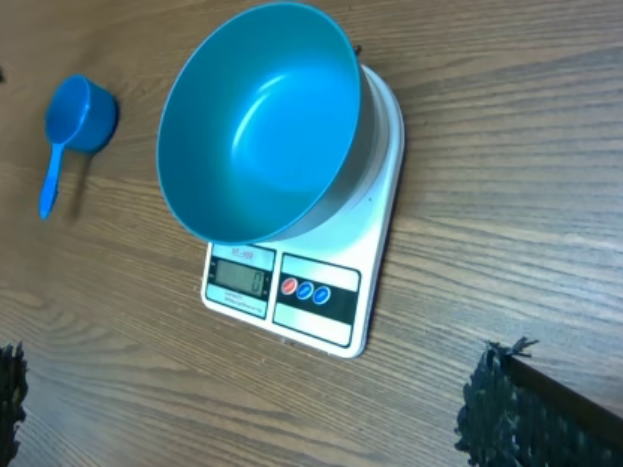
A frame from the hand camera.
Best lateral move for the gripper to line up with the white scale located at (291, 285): right.
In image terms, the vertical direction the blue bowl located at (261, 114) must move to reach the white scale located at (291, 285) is down.
